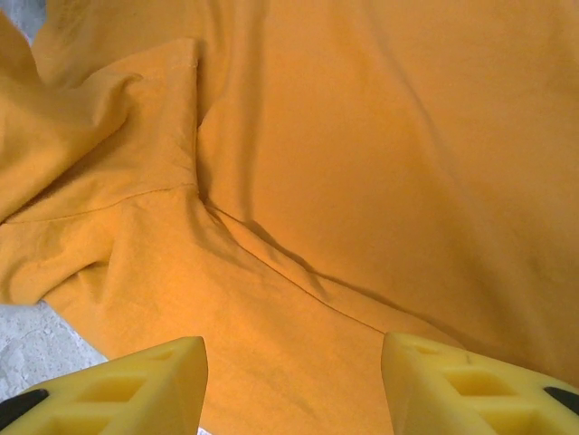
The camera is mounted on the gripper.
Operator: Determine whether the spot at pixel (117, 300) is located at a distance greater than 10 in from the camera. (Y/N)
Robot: N
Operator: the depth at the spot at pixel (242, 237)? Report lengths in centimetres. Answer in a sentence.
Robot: In camera coordinates, the spot at pixel (242, 237) has a depth of 21.6 cm.
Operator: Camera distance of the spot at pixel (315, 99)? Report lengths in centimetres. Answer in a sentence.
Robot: The z-distance from the camera to the spot at pixel (315, 99) is 23.7 cm.
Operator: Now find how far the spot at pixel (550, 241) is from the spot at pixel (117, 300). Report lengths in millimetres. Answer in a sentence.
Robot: From the spot at pixel (117, 300) to the spot at pixel (550, 241) it is 252 mm.
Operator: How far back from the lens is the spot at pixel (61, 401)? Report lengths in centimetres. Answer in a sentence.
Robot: The spot at pixel (61, 401) has a depth from the camera of 6.1 cm.
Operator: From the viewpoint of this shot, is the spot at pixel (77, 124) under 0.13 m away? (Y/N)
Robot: N
